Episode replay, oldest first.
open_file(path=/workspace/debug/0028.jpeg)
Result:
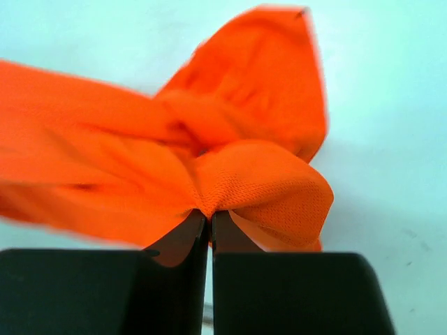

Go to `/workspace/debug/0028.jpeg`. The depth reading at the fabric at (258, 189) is 13.3 centimeters.
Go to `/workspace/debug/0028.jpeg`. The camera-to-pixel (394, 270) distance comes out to 30.8 centimeters.
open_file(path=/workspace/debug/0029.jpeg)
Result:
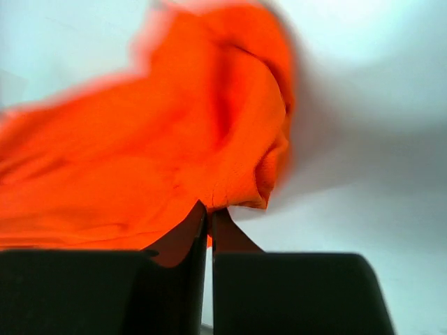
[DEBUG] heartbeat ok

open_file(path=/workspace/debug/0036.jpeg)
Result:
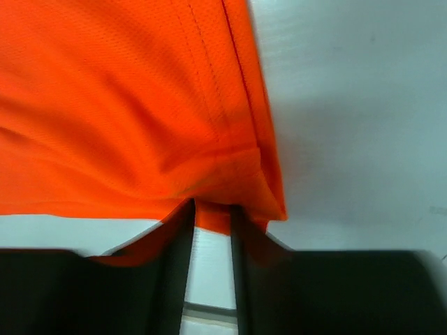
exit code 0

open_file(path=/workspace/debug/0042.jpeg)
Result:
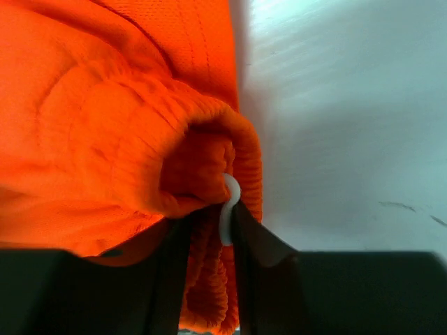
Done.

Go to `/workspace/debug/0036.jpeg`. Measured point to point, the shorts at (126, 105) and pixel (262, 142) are 6.7 centimeters apart.
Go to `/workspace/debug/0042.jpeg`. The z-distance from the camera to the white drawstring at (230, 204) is 12.6 centimeters.
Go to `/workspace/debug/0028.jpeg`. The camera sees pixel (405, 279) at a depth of 30.6 centimeters.
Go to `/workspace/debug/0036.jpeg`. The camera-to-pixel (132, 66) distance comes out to 11.9 centimeters.
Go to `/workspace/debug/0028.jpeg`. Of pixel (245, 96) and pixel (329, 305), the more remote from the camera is pixel (245, 96).
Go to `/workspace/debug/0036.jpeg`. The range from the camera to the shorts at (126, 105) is 13.1 centimeters.
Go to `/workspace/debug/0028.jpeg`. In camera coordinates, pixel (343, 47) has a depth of 29.2 centimeters.
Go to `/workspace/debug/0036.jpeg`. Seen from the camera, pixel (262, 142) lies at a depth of 13.0 centimeters.
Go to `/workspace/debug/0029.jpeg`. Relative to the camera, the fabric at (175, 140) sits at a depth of 24.4 centimeters.
